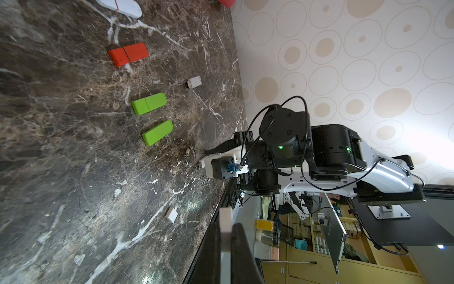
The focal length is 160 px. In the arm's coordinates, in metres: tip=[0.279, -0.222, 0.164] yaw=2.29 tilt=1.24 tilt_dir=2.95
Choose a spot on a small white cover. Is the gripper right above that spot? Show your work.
Small white cover: at (226, 218)
Going straight down, the gripper lands at: (81, 207)
Error right in the image ≈ -0.003 m
Error up in the image ≈ 0.008 m (measured parallel to the ground, though from here the point appears below the landing spot)
Image right, in the arm's axes = (cos(yaw), sin(yaw)) = (cos(2.29), sin(2.29)) = (-0.659, 0.752)
Image up, in the arm's axes = (-sin(yaw), cos(yaw)) = (-0.752, -0.659)
Move = error right × image right + error up × image up = -0.003 × (-0.659, 0.752) + 0.008 × (-0.752, -0.659) = (-0.004, -0.008) m
New position = tip + move = (0.279, -0.222) + (-0.004, -0.008) = (0.275, -0.230) m
Length of the move = √((-0.004)² + (-0.008)²) = 0.009 m
Lined up (within 0.02 m)? 0.009 < 0.02, so yes
